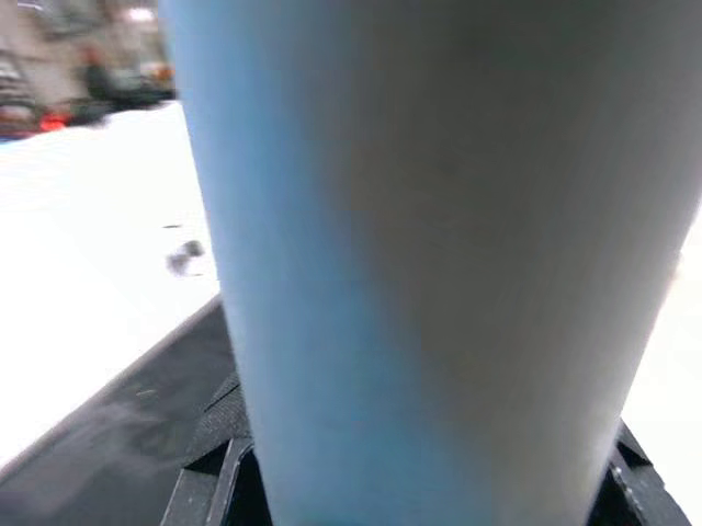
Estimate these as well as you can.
Query: Please compare the spot at x=265, y=357 and the spot at x=92, y=421 and say which is nearer to the camera. Answer in a sentence.
Result: It looks like the spot at x=265, y=357 is nearer.
Query: Work out which of the leg seen at x=439, y=252 and the spot at x=63, y=479 is closer to the camera. Answer in a sentence.
Result: The closer one is the leg seen at x=439, y=252.
Query: Relative to the spot at x=336, y=54, how far back does the spot at x=81, y=475 sit, in inches? Tell me briefly.
Result: by 10.8 in
Query: Could you check if the spot at x=641, y=19 is closer to the camera than 0.6 in?
Result: no
Query: Tell me if the spot at x=238, y=38 is nearer to the camera than 1 in.
Result: no
Query: Please estimate how far the leg seen at x=439, y=252 lies from the spot at x=81, y=475. (in inches) Tell me briefly.
Result: Close to 14.5 in.
